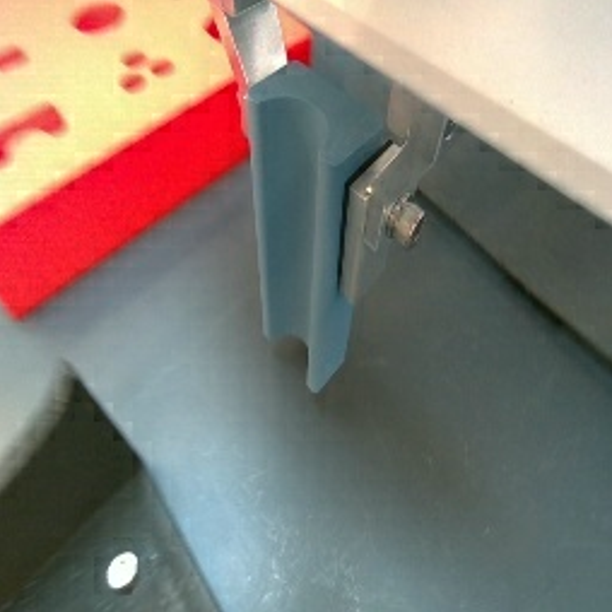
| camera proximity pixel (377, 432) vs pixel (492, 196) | Pixel (377, 432) |
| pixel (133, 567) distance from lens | 14.9 centimeters |
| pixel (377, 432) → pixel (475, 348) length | 7.0 centimeters |
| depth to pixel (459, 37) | 6.6 centimeters |
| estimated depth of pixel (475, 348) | 21.2 centimeters |
